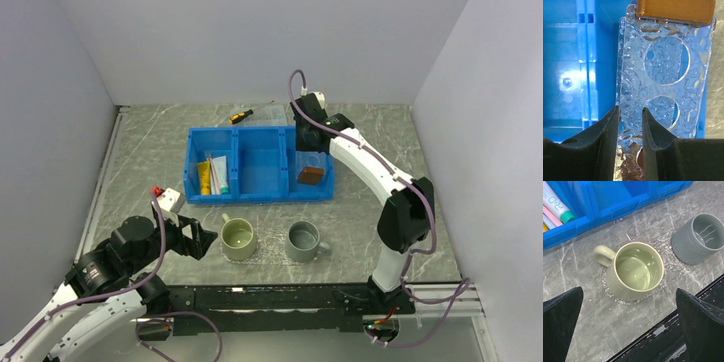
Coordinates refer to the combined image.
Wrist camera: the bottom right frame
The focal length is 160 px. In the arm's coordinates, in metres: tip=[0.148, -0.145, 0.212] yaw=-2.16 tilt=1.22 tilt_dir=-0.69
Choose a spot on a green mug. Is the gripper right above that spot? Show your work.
Green mug: pixel (636, 269)
Going straight down, the gripper lands at: (604, 310)
Offset right in the image ≈ 0.064 m
Offset up in the image ≈ 0.092 m
Image right, in the arm's axes = (cos(yaw), sin(yaw)) = (cos(-2.16), sin(-2.16)) = (-0.556, -0.831)
Image up, in the arm's axes = (-sin(yaw), cos(yaw)) = (0.831, -0.556)
Move = offset right × image right + offset up × image up = 0.064 × (-0.556, -0.831) + 0.092 × (0.831, -0.556) = (0.041, -0.104) m
New position = tip + move = (0.148, -0.145) + (0.041, -0.104) = (0.189, -0.249) m
Length of the move = √(0.041² + (-0.104)²) = 0.112 m
Lined up (within 0.02 m)? 0.112 ≥ 0.02, so no
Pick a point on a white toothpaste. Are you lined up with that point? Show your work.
White toothpaste: pixel (547, 198)
Going straight down, the gripper lands at: (604, 310)
Offset right in the image ≈ -0.137 m
Offset up in the image ≈ 0.220 m
Image right, in the arm's axes = (cos(yaw), sin(yaw)) = (cos(-2.16), sin(-2.16)) = (-0.556, -0.831)
Image up, in the arm's axes = (-sin(yaw), cos(yaw)) = (0.831, -0.556)
Move = offset right × image right + offset up × image up = -0.137 × (-0.556, -0.831) + 0.220 × (0.831, -0.556) = (0.259, -0.008) m
New position = tip + move = (0.148, -0.145) + (0.259, -0.008) = (0.407, -0.153) m
Length of the move = √(0.259² + (-0.008)²) = 0.259 m
Lined up (within 0.02 m)? 0.259 ≥ 0.02, so no
